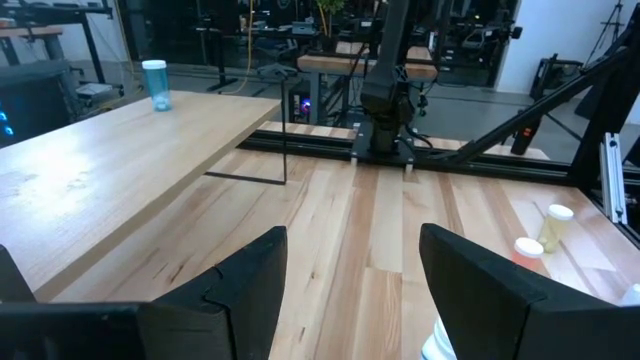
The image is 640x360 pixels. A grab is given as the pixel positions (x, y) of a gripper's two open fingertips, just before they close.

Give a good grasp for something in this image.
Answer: [[501, 254], [541, 278]]

